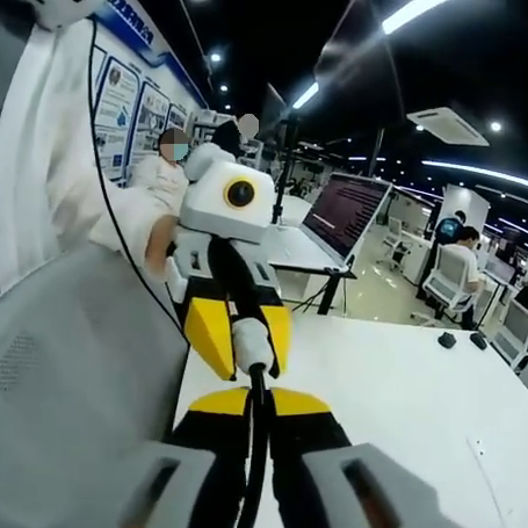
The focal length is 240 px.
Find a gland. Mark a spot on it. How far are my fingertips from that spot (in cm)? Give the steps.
Where the fingertips would meet: pixel (270, 391), depth ≈ 12.5 cm
Gland: pixel (250, 345), depth ≈ 13.4 cm
Forward = object depth - fingertip depth = 13.4 - 12.5 = 0.9 cm
Right of the fingertips ≈ -1.2 cm
Down from the fingertips ≈ -2.5 cm
Straight-line distance = sqrt(forward^2 + right^2 + down^2) = sqrt(0.9^2 + (-1.2)^2 + (-2.5)^2) = 2.9 cm
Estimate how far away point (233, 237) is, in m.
0.21
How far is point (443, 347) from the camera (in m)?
0.63
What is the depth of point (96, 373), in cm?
21.4
